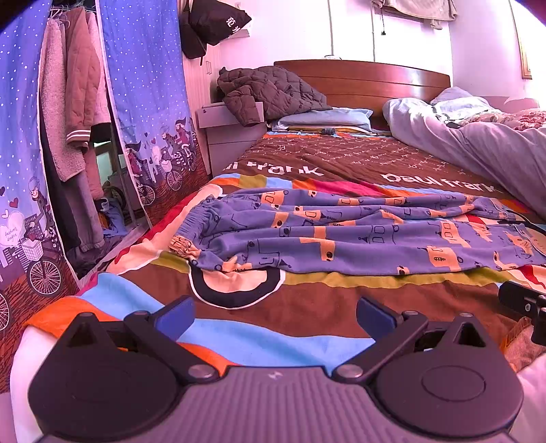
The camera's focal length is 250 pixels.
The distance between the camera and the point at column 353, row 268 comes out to twenty-eight centimetres.
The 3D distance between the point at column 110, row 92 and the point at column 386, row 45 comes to one hundred ninety-nine centimetres.
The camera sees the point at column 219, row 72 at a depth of one hundred sixty-nine centimetres.
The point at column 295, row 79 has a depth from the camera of one hundred fifty-nine centimetres.
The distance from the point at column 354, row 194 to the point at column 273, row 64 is one hundred seventy-four centimetres.
